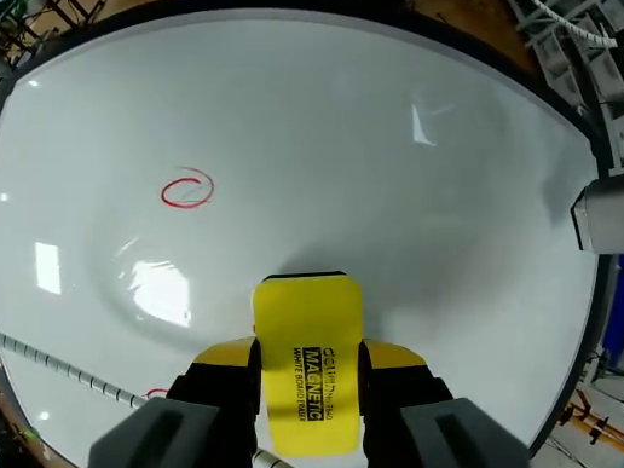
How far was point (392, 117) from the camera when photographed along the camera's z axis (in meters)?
0.153

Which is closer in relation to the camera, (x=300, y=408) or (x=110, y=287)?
(x=300, y=408)

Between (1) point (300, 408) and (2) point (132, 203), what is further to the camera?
(2) point (132, 203)

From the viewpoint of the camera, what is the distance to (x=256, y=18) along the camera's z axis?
143mm

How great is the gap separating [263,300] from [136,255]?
10.4 centimetres

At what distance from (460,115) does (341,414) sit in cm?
21.0

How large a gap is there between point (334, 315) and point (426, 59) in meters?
0.200

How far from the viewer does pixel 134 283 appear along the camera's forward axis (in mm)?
140

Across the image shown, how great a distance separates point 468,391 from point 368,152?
0.723 feet

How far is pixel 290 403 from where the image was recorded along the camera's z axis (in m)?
0.093

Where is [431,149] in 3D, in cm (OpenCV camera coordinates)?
(8.3, -5.8, 15.6)

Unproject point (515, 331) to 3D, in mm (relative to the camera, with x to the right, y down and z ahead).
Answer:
(191, 92, 168)

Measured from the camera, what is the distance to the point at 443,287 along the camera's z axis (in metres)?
0.159

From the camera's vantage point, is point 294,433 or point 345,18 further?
point 345,18

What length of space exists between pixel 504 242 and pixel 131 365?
1.019ft

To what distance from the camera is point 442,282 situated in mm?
159

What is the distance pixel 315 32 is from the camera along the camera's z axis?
14.8cm

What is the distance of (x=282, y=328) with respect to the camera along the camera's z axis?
10.1 centimetres

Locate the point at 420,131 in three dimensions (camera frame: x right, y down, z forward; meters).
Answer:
(0.075, -0.071, 0.155)

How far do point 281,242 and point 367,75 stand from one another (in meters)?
0.129

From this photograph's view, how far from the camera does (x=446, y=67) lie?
15.7 centimetres
